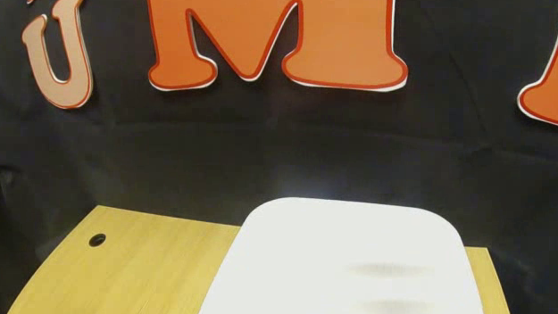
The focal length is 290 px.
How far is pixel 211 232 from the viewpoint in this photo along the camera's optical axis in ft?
1.824

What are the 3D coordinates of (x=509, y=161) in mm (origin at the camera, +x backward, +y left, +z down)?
(-307, -319, -11)

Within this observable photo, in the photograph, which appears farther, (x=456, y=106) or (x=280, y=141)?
(x=280, y=141)

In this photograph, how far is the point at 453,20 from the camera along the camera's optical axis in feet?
0.750

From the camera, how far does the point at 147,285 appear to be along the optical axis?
43.1 centimetres

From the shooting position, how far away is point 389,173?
15.19 inches

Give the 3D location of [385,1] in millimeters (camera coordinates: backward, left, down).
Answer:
(-236, -96, -187)

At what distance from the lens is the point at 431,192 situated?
1.270 feet

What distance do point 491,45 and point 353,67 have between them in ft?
0.535

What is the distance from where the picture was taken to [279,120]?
375 millimetres

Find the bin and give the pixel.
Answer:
[338, 281]

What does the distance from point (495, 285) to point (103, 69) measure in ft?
2.666

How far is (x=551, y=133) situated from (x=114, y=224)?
2.847 ft

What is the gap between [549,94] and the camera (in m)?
0.226

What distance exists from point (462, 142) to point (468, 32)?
167mm

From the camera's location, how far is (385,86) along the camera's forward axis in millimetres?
301

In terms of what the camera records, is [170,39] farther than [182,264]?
No

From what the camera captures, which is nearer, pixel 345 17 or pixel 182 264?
pixel 345 17
